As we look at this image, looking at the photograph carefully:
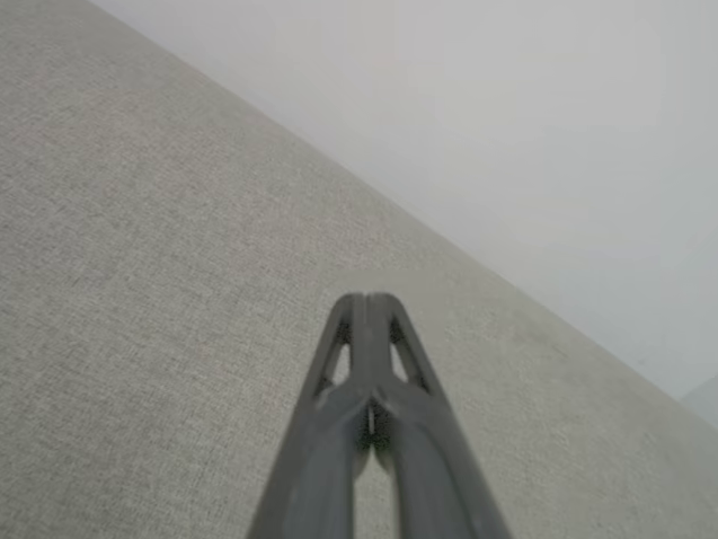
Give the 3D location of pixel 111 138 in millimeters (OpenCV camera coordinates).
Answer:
(-140, -74, 309)

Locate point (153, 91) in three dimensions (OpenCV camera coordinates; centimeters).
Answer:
(-13.8, -11.9, 36.6)

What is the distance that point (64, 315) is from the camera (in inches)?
8.62

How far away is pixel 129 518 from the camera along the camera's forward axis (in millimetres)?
187

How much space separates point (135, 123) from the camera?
0.33 m

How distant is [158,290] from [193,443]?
2.85 inches

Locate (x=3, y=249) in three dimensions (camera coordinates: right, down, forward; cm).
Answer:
(-14.4, -0.8, 22.5)

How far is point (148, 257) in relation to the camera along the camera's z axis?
26.0 cm

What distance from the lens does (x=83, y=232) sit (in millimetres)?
250

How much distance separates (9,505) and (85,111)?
8.80 inches

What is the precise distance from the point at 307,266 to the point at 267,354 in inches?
2.88

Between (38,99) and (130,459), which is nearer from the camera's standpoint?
(130,459)

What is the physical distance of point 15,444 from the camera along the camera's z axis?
7.19 inches

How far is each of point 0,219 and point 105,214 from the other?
4.4 centimetres

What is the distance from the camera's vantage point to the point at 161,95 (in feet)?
1.21

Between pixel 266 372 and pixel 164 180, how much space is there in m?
0.13

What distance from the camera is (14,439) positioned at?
0.18m

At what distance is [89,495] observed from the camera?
18.5 centimetres

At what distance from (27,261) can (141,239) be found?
51 mm
